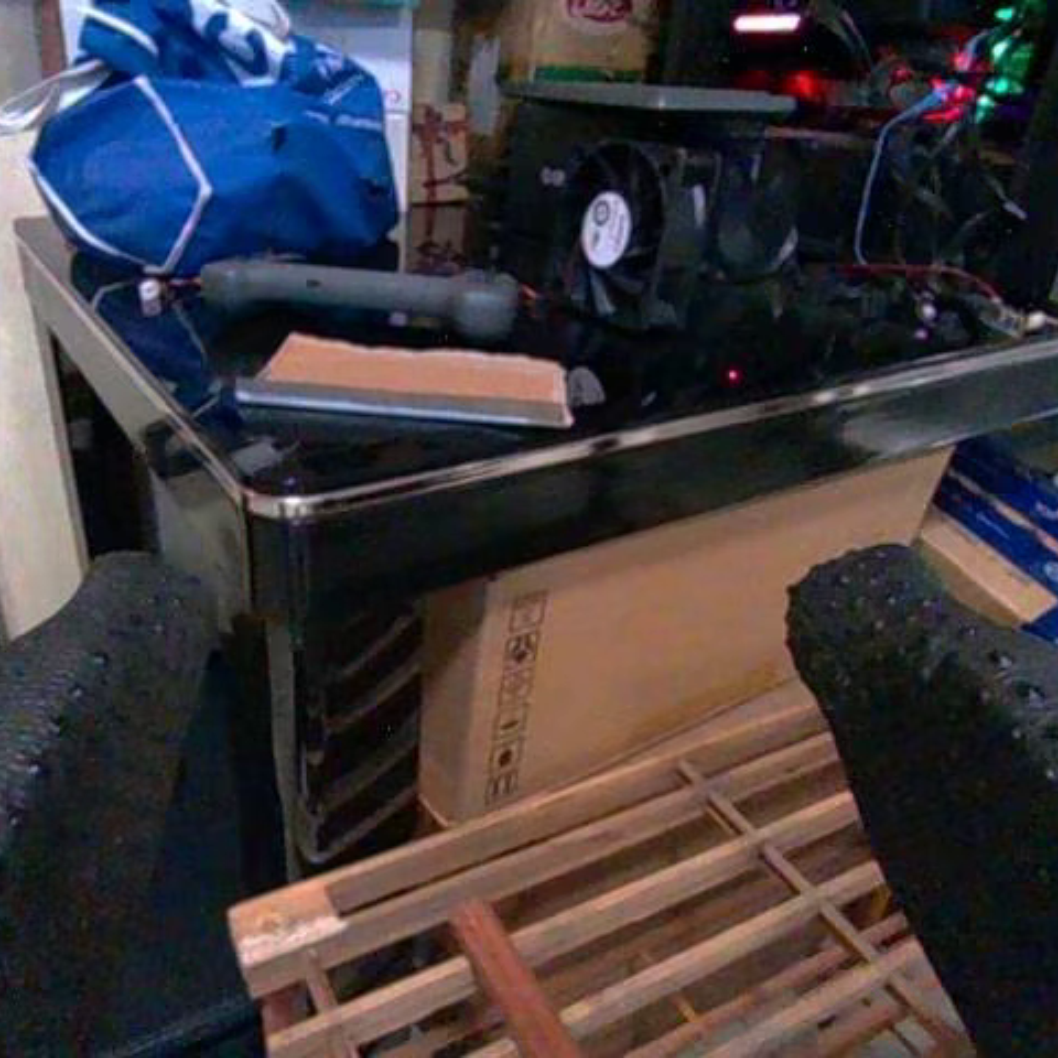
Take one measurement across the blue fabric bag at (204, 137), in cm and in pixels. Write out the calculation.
Real size ≈ 26.6 cm
Edges: (40, 137), (384, 137)
Apparent size = 384 − 40 = 344 px
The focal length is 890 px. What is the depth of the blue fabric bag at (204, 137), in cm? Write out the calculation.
Depth = focal length × real size ÷ apparent size = 890 × 26.6 ÷ 344 = 68.8 cm
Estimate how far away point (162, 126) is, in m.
0.652
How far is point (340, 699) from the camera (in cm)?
43.6
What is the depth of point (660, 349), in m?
0.552
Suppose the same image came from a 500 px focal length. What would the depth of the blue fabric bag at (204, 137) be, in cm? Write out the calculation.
Depth = focal length × real size ÷ apparent size = 500 × 26.6 ÷ 344 = 38.7 cm
